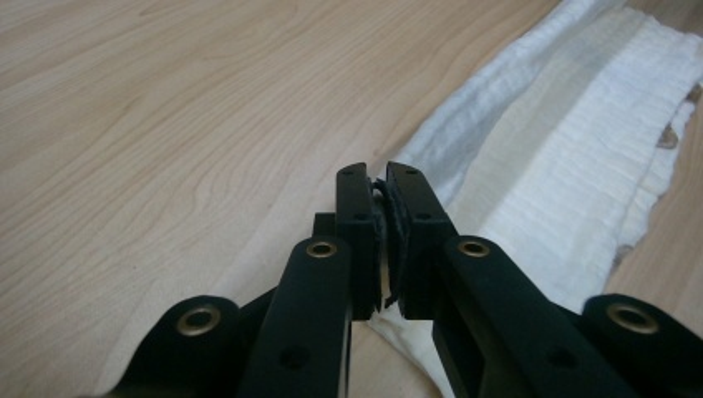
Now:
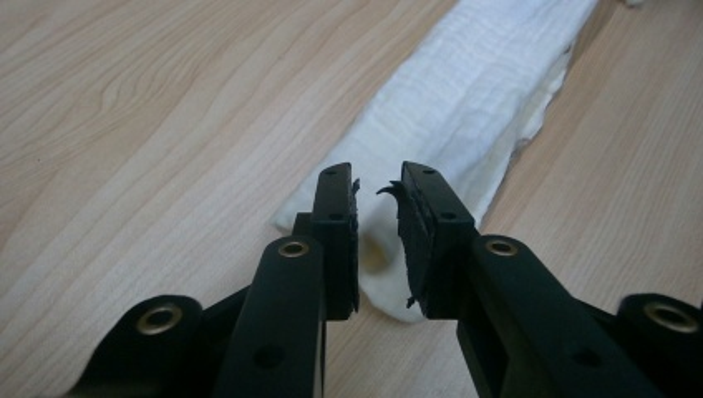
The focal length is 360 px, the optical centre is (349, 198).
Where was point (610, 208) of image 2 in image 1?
out of view
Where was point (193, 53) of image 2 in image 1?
[285, 145]
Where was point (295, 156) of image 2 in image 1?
hidden
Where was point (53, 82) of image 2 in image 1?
[147, 174]
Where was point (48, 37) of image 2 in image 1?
[142, 123]
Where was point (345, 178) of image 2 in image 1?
on the gripper
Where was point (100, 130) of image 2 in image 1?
[194, 233]
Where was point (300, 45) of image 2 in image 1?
[396, 139]
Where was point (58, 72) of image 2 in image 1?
[152, 163]
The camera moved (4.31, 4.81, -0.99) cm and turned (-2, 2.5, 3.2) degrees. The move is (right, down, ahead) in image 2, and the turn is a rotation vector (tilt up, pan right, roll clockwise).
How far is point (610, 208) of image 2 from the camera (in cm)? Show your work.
Match in image 1: out of view, so can't triangulate
Depth ≈ 17.4 cm
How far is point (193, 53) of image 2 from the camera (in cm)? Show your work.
Match in image 1: (285, 145)
Lens distortion: small
With the camera's turn undone = (285, 145) rotated by (2, -2.5, -3.2) degrees = (265, 136)
Disparity in y = 136 - 53 = 83 px
Pixels from centre = 136 - 198 = -62 px
Depth = (focal length × move down - pixels from centre × move ahead) / disparity = (360 × 4.81 - (-62) × (-0.99)) / 83 = (1731.6 - 61.38) / 83 = 1670.22 / 83 = 20.1 cm
